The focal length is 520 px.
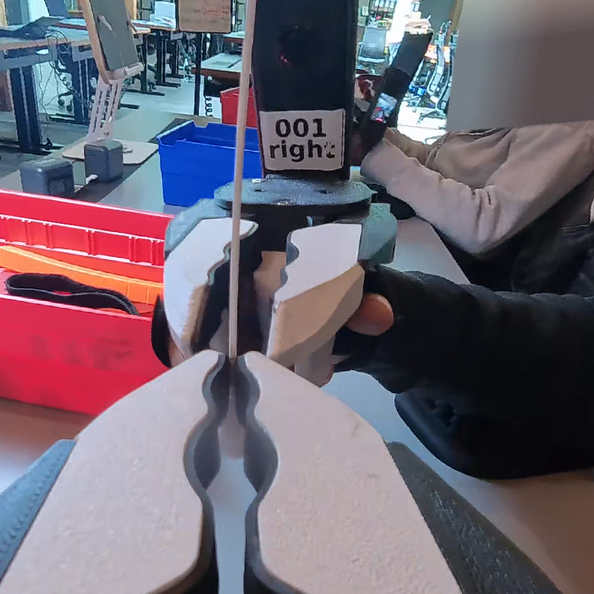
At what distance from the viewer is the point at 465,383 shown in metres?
0.363

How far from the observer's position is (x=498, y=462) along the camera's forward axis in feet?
1.295

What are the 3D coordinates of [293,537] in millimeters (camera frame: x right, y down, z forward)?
(-1, 36, 72)

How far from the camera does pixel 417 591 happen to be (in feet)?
0.213

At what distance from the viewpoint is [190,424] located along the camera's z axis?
0.309 ft

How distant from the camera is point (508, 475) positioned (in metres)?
0.396

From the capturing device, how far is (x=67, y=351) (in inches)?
13.79

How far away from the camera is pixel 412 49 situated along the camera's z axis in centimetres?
313.8

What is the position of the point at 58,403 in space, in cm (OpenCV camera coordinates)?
(-19.1, 8.8, 38.1)

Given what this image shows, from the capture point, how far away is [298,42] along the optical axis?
0.239 meters

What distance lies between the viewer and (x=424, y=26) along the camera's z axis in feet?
11.428
